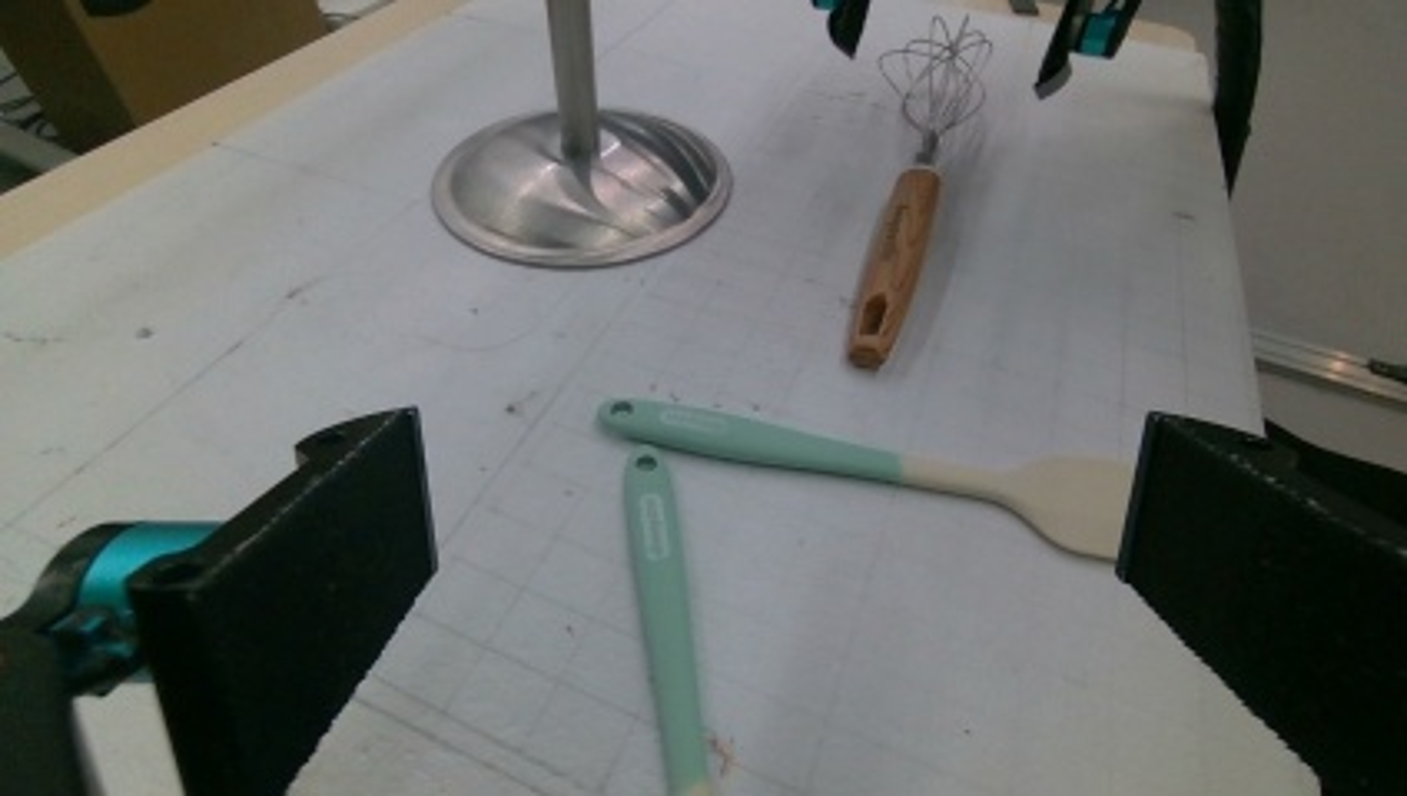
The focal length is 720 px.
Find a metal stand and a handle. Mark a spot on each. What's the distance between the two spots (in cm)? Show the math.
Metal stand: at (582, 187), depth ≈ 35.0 cm
Handle: at (907, 223), depth ≈ 31.1 cm
Offset across the image ≈ 14.9 cm
Depth offset = 35.0 − 31.1 = 3.9 cm
Total distance = √(offset across the image² + depth offset²) = √(14.9² + 3.9²) = 15.4 cm
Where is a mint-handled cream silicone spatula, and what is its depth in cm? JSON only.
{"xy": [1066, 492], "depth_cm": 24.4}
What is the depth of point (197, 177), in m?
0.36
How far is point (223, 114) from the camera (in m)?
0.43
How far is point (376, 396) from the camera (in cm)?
26.4
